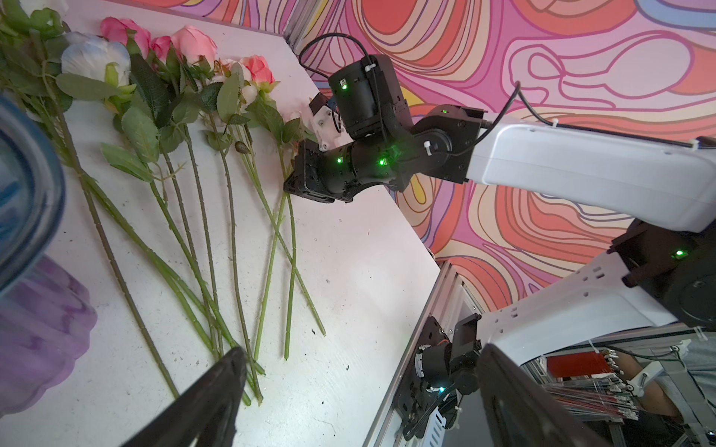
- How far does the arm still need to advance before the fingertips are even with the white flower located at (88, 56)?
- Approx. 25.5 cm
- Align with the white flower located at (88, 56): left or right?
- Left
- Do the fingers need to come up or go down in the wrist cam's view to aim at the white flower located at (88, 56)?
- Up
